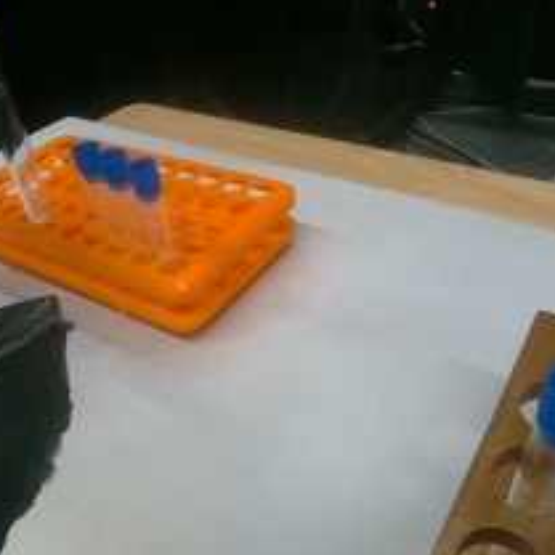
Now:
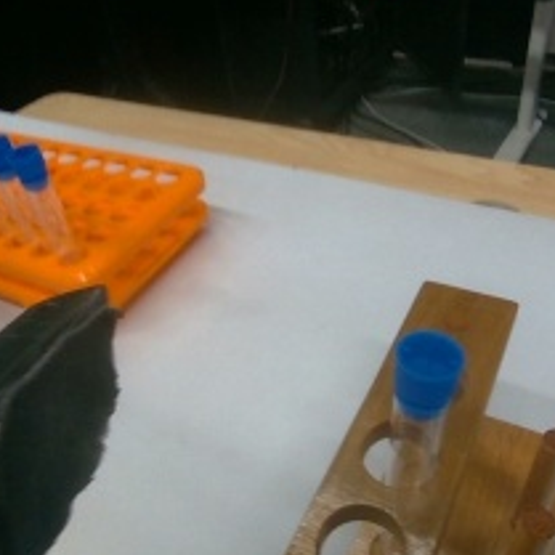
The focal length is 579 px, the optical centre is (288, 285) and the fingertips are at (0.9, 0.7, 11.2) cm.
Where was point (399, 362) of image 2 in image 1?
[551, 392]
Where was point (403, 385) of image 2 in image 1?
[552, 415]
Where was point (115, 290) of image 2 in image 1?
[207, 300]
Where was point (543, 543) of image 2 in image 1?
out of view
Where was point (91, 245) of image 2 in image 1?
[191, 255]
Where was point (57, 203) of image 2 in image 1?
[164, 213]
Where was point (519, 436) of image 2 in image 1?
out of view
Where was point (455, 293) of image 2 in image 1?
out of view
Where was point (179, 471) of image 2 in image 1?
[272, 480]
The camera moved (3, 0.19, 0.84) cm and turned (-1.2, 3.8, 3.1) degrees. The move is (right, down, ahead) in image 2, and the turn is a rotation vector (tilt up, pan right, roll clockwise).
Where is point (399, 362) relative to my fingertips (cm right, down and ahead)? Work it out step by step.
Match in image 1: (551, 392)
Lens distortion: small
Without the rotation = (551, 392) rotated by (1.2, -3.8, -3.1) degrees = (510, 364)
Disparity in x = 510 - 399 = 111 px
Pixels from centre = 510 - 288 = 222 px
Depth = (focal length * move right - pixels from centre * move ahead) / disparity = (579 * 3 - 222 * 0.84) / 111 = (1737 - 186.48) / 111 = 1550.52 / 111 = 14.0 cm
Right of the camera = (x - centre x) * depth / focal length = (399 - 288) * 14.0 / 579 = 2.7 cm
Down from the camera = (y - centre y) * depth / focal length = (362 - 285) * 14.0 / 579 = 1.9 cm
Offset = (right, down, depth) - fingertips = (2.7, 1.9, 14.0) - (0.9, 0.7, 11.2) = (1.8, 1.2, 2.8) cm
If I closed now, would that point be between the fingertips? no
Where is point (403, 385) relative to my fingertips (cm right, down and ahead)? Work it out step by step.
Match in image 1: (552, 415)
Lens distortion: small
Without the rotation = (552, 415) rotated by (1.2, -3.8, -3.1) degrees = (512, 386)
Disparity in x = 512 - 403 = 109 px
Pixels from centre = 512 - 288 = 224 px
Depth = (focal length * move right - pixels from centre * move ahead) / disparity = (579 * 3 - 224 * 0.84) / 109 = (1737 - 188.16) / 109 = 1548.84 / 109 = 14.2 cm
Right of the camera = (x - centre x) * depth / focal length = (403 - 288) * 14.2 / 579 = 2.8 cm
Down from the camera = (y - centre y) * depth / focal length = (385 - 285) * 14.2 / 579 = 2.5 cm
Offset = (right, down, depth) - fingertips = (2.8, 2.5, 14.2) - (0.9, 0.7, 11.2) = (1.9, 1.8, 3.0) cm
If I closed now, would that point be between the fingertips? no
